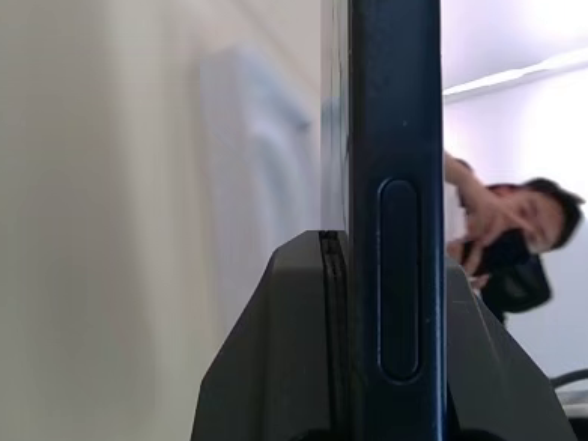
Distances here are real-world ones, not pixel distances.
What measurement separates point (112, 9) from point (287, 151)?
0.490 feet

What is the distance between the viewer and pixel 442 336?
0.06 metres

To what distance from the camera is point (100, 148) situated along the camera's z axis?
7.20 inches

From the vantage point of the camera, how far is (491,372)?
0.227ft

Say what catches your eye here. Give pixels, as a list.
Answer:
- person (542, 218)

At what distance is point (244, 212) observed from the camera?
0.877 ft

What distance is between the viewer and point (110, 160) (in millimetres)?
187

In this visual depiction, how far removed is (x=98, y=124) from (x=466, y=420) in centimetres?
15.5

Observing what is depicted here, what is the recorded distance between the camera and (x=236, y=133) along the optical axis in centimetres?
28.0

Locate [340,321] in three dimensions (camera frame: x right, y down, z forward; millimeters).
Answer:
(6, 12, 71)

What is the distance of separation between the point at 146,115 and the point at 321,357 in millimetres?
168

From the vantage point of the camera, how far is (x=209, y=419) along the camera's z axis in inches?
2.51

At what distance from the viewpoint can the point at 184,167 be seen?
233mm

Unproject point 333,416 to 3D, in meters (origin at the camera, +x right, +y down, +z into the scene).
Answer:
(0.004, 0.020, 0.063)
